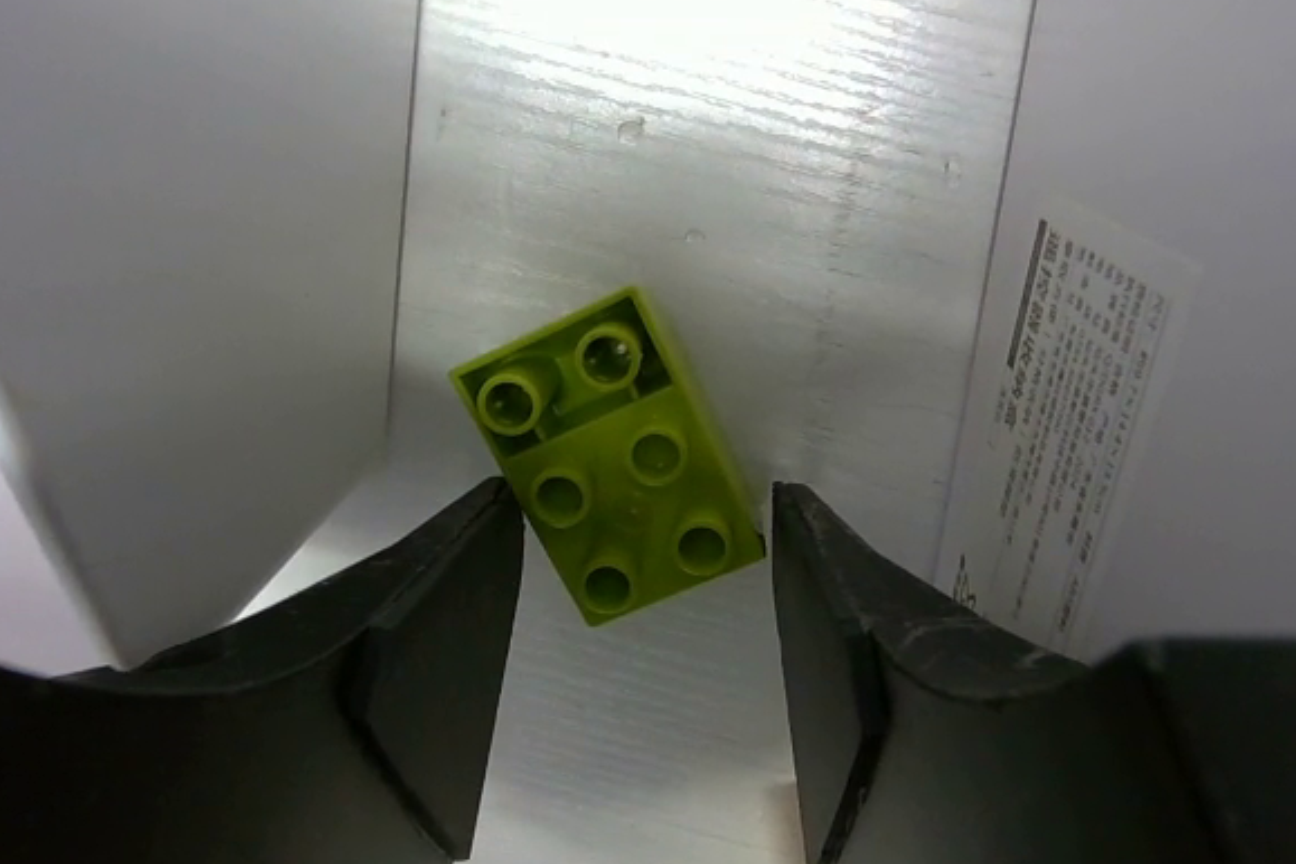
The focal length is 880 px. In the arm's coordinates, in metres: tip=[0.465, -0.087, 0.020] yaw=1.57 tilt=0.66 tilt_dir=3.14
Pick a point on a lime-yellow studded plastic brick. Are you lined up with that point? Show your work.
Lime-yellow studded plastic brick: at (594, 421)
Where the gripper would land if lowered straight down: (643, 500)
Error right in the picture ≈ -0.007 m
Error up in the picture ≈ 0.016 m
Picture right, in the arm's axes = (cos(yaw), sin(yaw)) = (cos(1.57), sin(1.57)) = (0.001, 1.000)
Picture up, in the arm's axes = (-sin(yaw), cos(yaw)) = (-1.000, 0.001)
Move = error right * picture right + error up * picture up = -0.007 * (0.001, 1.000) + 0.016 * (-1.000, 0.001) = (-0.016, -0.007) m
New position = tip + move = (0.465, -0.087) + (-0.016, -0.007) = (0.449, -0.094) m
Length of the move = sqrt((-0.016)^2 + (-0.007)^2) = 0.017 m
Lined up (within 0.02 m)? 0.017 < 0.02, so yes
